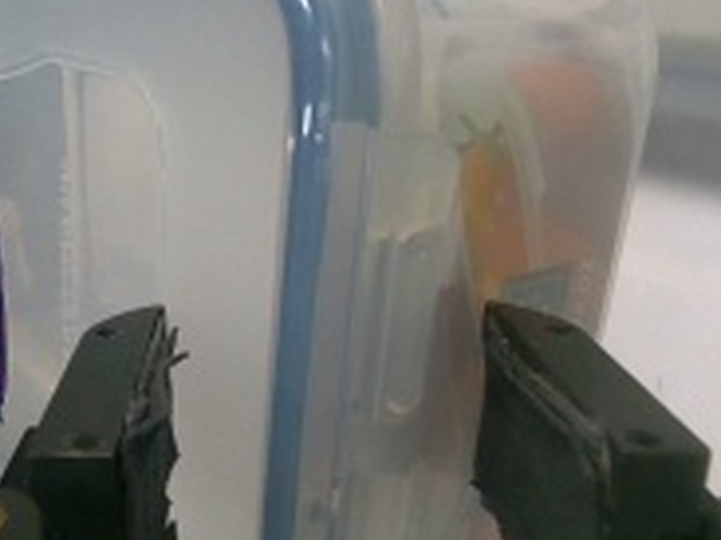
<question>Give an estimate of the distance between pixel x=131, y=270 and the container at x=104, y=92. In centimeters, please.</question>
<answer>roughly 2.9 cm</answer>
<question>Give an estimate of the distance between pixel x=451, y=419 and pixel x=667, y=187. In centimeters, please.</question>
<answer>roughly 17.0 cm</answer>
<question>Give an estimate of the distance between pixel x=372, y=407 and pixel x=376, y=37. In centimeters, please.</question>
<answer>roughly 3.8 cm</answer>
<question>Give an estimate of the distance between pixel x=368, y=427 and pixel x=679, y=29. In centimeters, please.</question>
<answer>roughly 21.8 cm</answer>
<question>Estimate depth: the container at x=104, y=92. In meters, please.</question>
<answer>roughly 0.132 m</answer>
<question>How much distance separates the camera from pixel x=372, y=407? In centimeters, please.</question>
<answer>roughly 9.3 cm</answer>
